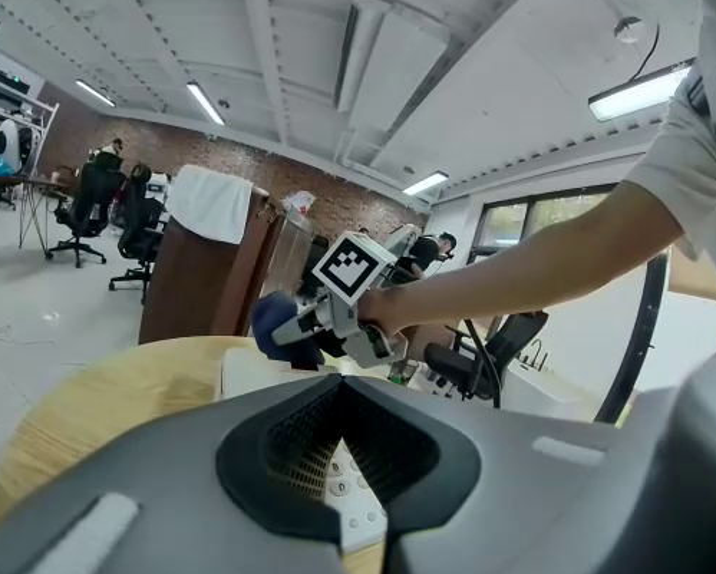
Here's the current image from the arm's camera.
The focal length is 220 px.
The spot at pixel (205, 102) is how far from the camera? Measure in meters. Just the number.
2.067

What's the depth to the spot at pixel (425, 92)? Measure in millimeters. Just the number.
1729

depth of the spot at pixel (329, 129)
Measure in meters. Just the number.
3.055

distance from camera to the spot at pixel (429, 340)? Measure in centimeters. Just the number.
203.6

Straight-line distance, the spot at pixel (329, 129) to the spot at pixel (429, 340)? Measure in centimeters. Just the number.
348.4

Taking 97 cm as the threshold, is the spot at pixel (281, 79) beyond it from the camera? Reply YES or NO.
YES

